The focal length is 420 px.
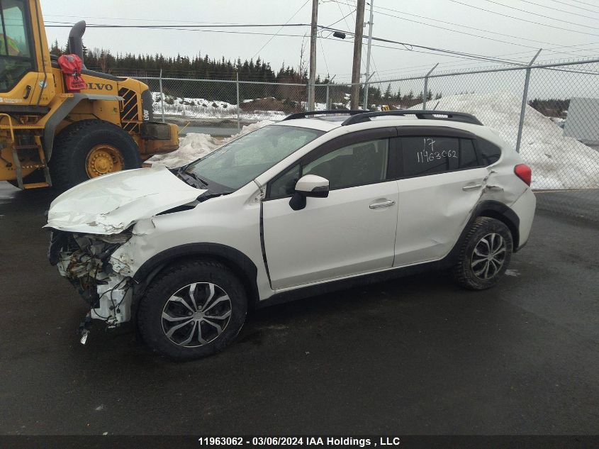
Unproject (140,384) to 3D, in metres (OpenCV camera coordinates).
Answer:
(-1.03, 1.03, 2.73)

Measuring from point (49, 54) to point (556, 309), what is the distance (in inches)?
299

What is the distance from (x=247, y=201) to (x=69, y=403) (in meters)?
1.67

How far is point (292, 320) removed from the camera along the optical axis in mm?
3590

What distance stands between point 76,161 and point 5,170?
3.16 feet

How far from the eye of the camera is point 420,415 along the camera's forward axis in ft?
8.24

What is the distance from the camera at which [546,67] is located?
307 inches

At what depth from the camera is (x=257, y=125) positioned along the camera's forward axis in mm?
15641

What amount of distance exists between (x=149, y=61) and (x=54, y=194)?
3483 centimetres

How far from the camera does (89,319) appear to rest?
9.44 ft

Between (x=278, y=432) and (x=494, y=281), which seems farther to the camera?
(x=494, y=281)

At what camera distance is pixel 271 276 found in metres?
3.17

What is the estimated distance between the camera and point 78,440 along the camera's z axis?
228cm

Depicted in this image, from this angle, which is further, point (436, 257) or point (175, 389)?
point (436, 257)

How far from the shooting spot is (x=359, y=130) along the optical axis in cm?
351

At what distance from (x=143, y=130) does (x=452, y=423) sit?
776 cm

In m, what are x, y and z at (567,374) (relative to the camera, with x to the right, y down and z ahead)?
(1.86, 1.04, 2.95)

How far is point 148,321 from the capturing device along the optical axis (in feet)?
9.14

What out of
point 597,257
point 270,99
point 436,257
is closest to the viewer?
point 436,257

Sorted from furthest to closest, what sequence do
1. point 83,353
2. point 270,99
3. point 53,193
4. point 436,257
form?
1. point 270,99
2. point 53,193
3. point 436,257
4. point 83,353

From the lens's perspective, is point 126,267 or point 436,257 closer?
point 126,267

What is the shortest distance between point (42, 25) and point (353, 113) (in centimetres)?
543

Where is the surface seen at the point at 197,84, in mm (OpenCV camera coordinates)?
(-8141, -11194, 33844)
